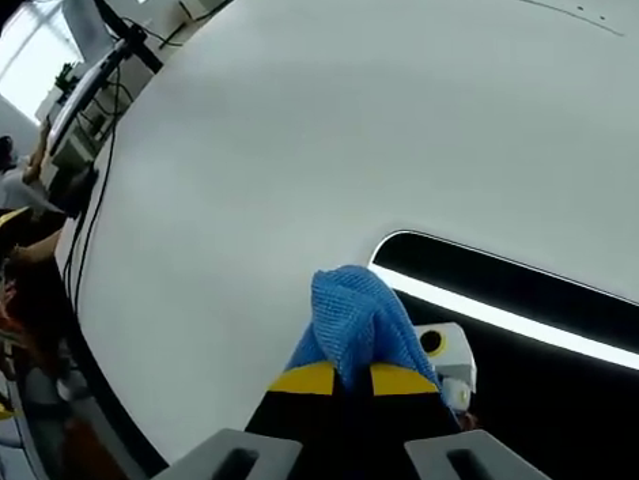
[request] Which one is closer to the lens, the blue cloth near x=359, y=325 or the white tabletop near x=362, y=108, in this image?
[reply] the blue cloth
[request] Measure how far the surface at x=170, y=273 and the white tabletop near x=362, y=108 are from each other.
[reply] ~19.3 cm
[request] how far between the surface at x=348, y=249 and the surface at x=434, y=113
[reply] ~11.2 cm
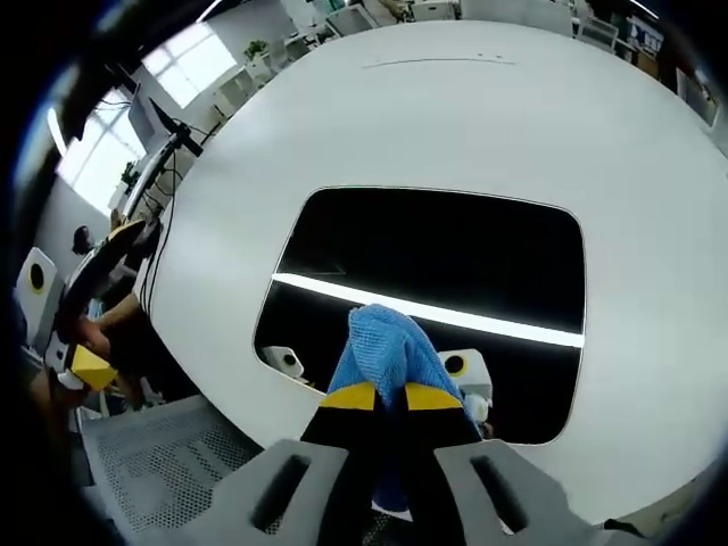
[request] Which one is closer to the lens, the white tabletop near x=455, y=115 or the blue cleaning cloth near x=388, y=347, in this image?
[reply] the blue cleaning cloth
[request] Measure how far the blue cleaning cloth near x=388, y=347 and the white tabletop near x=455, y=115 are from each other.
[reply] ~24.1 cm
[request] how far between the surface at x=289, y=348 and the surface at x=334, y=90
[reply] ~38.8 cm
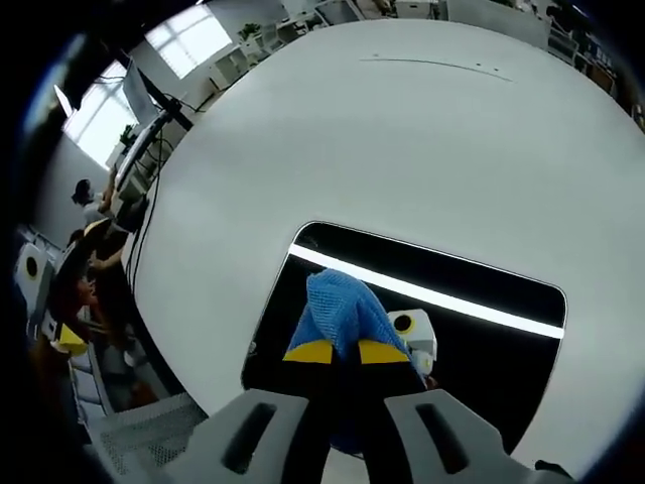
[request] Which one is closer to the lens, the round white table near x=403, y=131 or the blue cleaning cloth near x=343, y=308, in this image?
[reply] the blue cleaning cloth
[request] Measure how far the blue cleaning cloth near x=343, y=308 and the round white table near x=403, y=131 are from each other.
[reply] ~18.5 cm
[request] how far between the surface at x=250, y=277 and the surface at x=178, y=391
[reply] ~18.8 cm
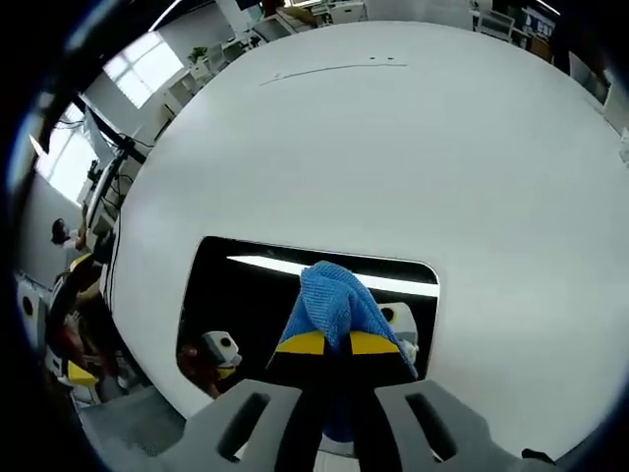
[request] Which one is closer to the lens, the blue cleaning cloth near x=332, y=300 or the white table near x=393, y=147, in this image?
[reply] the blue cleaning cloth
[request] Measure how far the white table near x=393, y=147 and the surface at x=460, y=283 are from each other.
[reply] ~13.4 cm
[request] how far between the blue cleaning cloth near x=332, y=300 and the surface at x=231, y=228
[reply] ~14.1 cm
